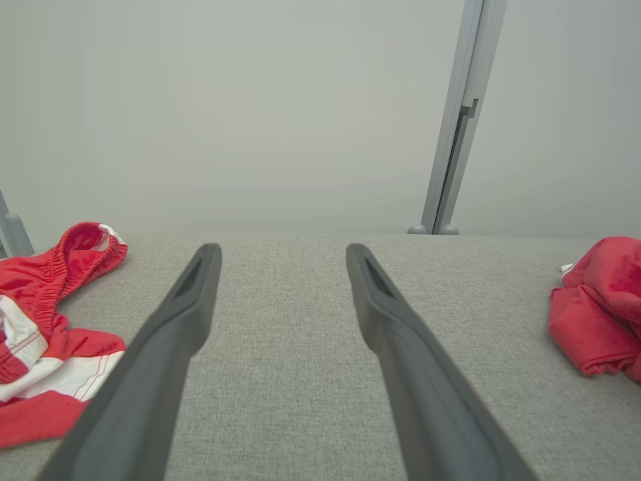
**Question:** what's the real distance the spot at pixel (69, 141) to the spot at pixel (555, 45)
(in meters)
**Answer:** About 0.943 m, straight-line.

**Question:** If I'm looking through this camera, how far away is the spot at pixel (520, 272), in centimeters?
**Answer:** The spot at pixel (520, 272) sits about 35.3 cm away.

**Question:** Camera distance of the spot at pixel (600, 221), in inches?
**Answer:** 28.7 in or so.

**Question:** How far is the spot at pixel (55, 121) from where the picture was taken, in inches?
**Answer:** 24.1 in or so.

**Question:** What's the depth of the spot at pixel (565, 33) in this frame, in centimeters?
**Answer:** 55.9 cm from the camera.

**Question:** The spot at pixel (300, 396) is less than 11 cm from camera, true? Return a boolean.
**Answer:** False

